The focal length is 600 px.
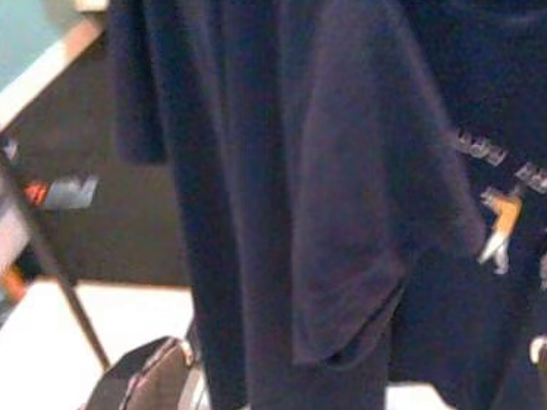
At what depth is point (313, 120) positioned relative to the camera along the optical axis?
311 mm

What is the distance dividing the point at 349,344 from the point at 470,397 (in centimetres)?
22.7

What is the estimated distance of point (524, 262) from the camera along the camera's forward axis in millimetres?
420

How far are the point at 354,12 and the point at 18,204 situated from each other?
387 millimetres

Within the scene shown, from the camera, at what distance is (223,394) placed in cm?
65.1

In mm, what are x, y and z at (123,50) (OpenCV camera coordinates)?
(-109, -113, 461)

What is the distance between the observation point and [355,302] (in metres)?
0.361

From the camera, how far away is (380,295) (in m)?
0.363

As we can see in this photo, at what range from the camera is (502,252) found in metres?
0.428

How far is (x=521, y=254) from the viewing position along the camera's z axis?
1.373 feet

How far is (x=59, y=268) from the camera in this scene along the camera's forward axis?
58.7 cm

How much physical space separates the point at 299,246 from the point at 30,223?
313 mm

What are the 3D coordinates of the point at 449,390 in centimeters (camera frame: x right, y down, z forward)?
(17.8, 18.7, 57.8)

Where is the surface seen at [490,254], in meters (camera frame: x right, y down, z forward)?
(0.166, 0.037, 0.445)

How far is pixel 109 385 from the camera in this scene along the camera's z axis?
8.9cm
